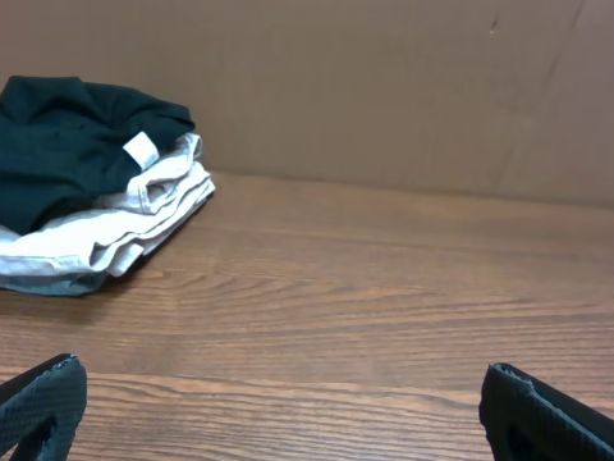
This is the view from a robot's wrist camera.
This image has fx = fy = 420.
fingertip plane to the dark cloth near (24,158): 26cm.
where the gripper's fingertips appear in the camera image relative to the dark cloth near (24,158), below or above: Below.
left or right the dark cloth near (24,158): Left.
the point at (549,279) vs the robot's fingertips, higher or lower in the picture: Higher.
